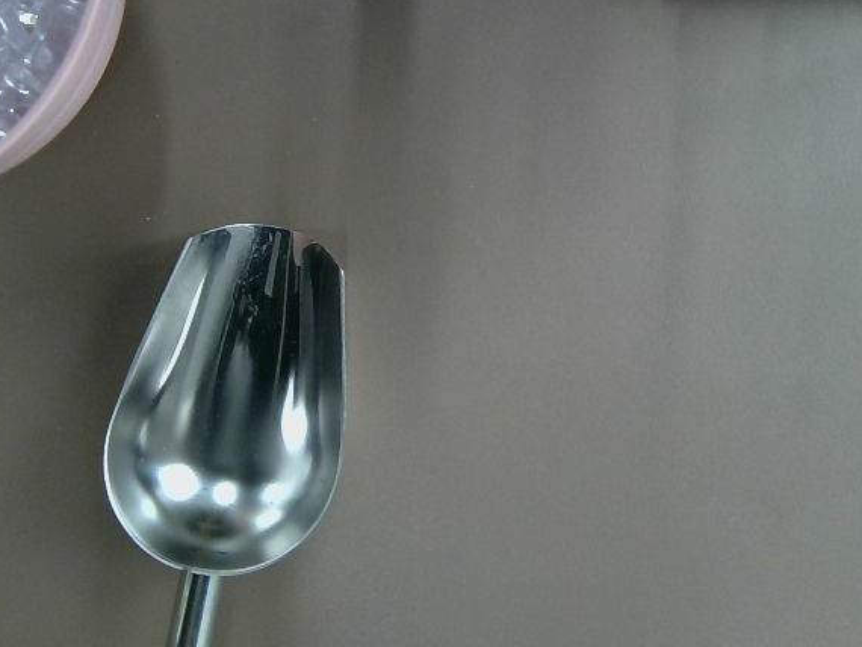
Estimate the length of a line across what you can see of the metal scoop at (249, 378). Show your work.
True span ≈ 15.1 cm
Opposite edges: (181, 568), (301, 234)
Span in the image = √((301 - 181)² + (568 - 234)²) = 355 px
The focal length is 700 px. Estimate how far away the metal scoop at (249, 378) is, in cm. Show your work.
Distance from the camera = focal length · true span / span in the image = 700 · 15.1 / 355 = 29.8 cm
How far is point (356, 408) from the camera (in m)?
0.335
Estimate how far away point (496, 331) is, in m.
0.335
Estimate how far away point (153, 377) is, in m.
0.299
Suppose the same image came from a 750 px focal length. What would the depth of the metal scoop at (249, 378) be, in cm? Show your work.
Distance from the camera = focal length · true span / span in the image = 750 · 15.1 / 355 = 31.9 cm
